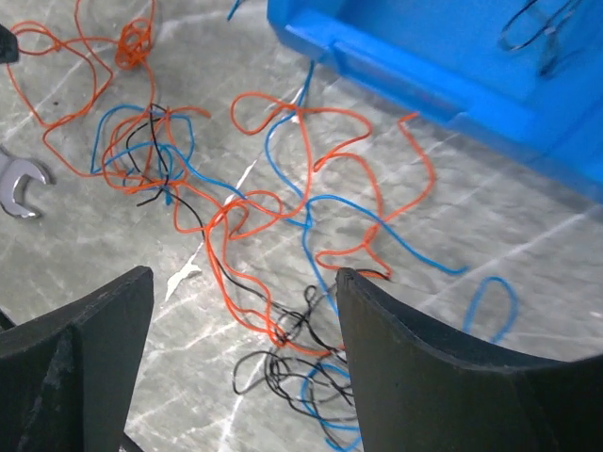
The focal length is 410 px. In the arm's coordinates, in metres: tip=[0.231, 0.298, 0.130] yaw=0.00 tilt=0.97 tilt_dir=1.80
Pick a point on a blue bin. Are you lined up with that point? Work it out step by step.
Blue bin: pixel (562, 118)
Going straight down, the gripper lands at: (308, 264)
Error right in the image: about 0.120 m
Error up in the image: about 0.062 m
Image right, in the arm's axes = (cos(yaw), sin(yaw)) = (cos(0.00), sin(0.00)) = (1.000, 0.000)
Image up, in the arm's axes = (-sin(yaw), cos(yaw)) = (0.000, 1.000)
Move = error right * image right + error up * image up = 0.120 * (1.000, 0.000) + 0.062 * (0.000, 1.000) = (0.120, 0.062) m
Target = tip + move = (0.231, 0.298) + (0.120, 0.062) = (0.351, 0.360) m
Length of the move = sqrt(0.120^2 + 0.062^2) = 0.135 m
Lined up (within 0.02 m)? 0.135 >= 0.02, so no
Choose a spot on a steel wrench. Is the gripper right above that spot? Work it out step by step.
Steel wrench: pixel (10, 169)
Going straight down, the gripper lands at: (308, 264)
Error right in the image: about -0.236 m
Error up in the image: about 0.072 m
Image right, in the arm's axes = (cos(yaw), sin(yaw)) = (cos(0.00), sin(0.00)) = (1.000, 0.000)
Image up, in the arm's axes = (-sin(yaw), cos(yaw)) = (0.000, 1.000)
Move = error right * image right + error up * image up = -0.236 * (1.000, 0.000) + 0.072 * (0.000, 1.000) = (-0.236, 0.072) m
Target = tip + move = (0.231, 0.298) + (-0.236, 0.072) = (-0.005, 0.370) m
Length of the move = sqrt((-0.236)^2 + 0.072^2) = 0.247 m
Lined up (within 0.02 m)? 0.247 >= 0.02, so no
